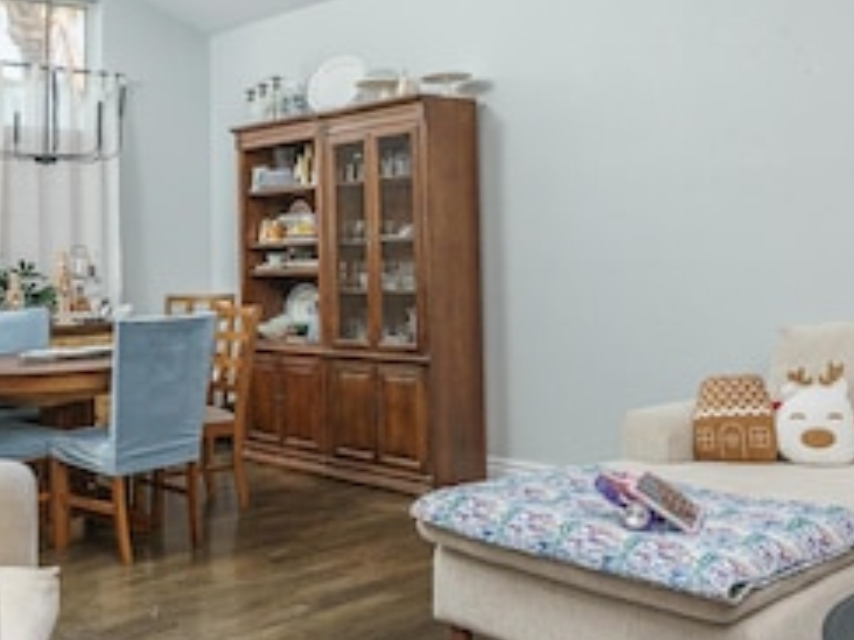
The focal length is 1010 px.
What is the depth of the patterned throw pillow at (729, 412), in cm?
308.8
